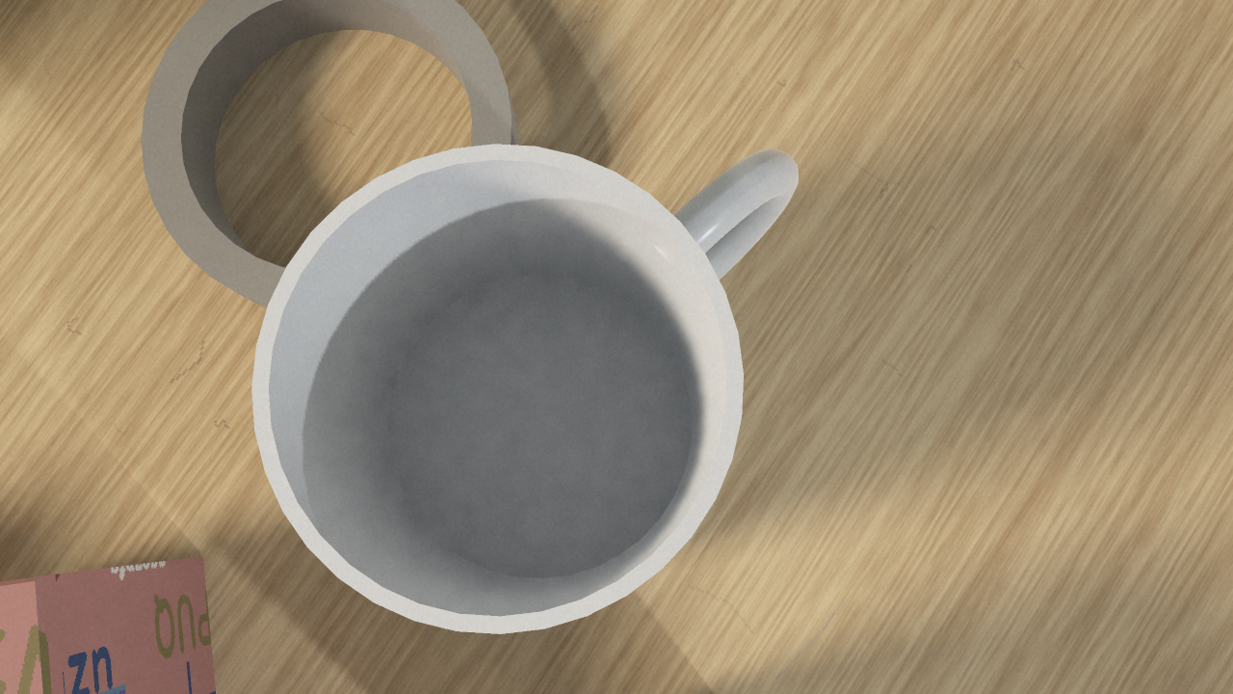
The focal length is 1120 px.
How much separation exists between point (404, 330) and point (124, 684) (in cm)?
10.3

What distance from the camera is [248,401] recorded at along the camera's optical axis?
1.002ft

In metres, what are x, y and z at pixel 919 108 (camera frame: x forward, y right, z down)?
(0.316, 0.086, -0.067)

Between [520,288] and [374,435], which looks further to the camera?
[520,288]

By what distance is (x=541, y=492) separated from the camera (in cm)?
29.7

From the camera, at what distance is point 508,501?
0.297 meters

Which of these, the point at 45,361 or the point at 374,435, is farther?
the point at 45,361

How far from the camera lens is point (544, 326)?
0.304 m

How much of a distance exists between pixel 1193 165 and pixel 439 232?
214mm

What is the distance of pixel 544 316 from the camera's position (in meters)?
0.304

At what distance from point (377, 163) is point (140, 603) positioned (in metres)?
0.132

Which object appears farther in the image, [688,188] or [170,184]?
[688,188]

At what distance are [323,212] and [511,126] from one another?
6.2 cm

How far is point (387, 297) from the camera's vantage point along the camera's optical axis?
257mm

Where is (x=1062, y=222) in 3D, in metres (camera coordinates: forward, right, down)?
(0.311, 0.124, -0.035)

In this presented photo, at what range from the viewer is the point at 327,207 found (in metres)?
0.313

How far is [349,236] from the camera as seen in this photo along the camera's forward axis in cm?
21.0

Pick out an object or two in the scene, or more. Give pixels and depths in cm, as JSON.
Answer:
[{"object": "mug", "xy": [508, 381], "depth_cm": 30.2}]
